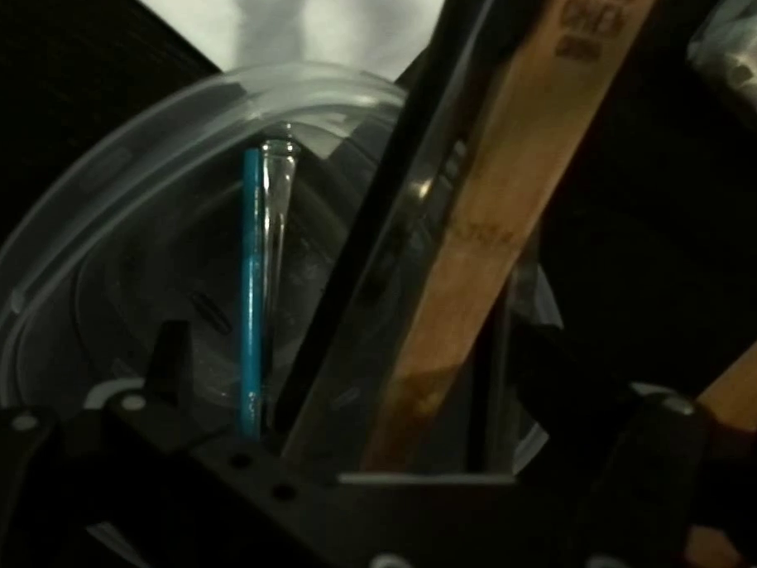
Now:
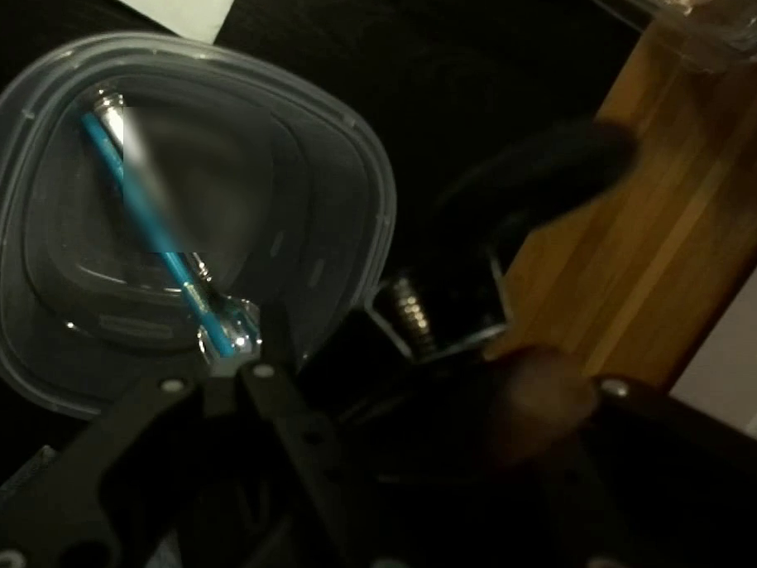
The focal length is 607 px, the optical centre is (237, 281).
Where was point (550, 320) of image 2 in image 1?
hidden
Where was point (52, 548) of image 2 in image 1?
on the gripper
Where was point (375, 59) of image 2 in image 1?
hidden
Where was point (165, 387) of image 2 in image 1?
on the gripper
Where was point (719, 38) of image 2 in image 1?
out of view
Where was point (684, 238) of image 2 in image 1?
out of view
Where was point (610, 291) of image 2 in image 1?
hidden
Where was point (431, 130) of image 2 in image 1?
[564, 302]
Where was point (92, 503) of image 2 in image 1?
on the gripper
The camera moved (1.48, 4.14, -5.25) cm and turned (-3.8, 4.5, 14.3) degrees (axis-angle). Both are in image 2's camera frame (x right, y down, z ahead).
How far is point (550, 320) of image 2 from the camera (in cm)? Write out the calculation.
Same point in image 1: hidden, so can't triangulate
Depth by eye ≈ 147.5 cm
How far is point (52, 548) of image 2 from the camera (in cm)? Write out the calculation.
Same point in image 1: it moves with the camera, so can't triangulate
Depth by eye ≈ 8.1 cm
